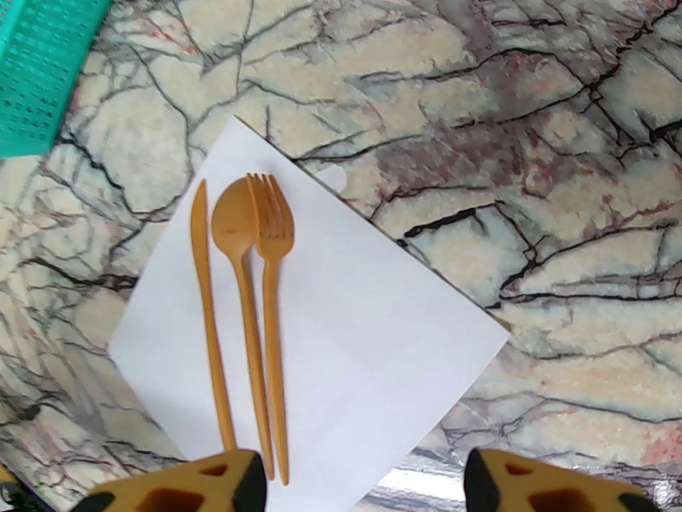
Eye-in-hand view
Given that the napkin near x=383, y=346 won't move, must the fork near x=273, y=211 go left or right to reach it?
right

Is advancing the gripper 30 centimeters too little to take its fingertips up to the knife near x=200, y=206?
no

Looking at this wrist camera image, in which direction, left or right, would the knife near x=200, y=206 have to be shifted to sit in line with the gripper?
right

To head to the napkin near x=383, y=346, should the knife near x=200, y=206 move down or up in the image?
down

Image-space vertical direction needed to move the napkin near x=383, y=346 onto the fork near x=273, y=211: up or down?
up

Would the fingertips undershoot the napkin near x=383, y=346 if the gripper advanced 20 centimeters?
no

